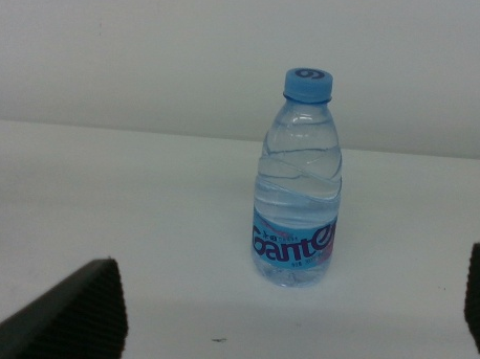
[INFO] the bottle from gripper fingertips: 21.2 cm.
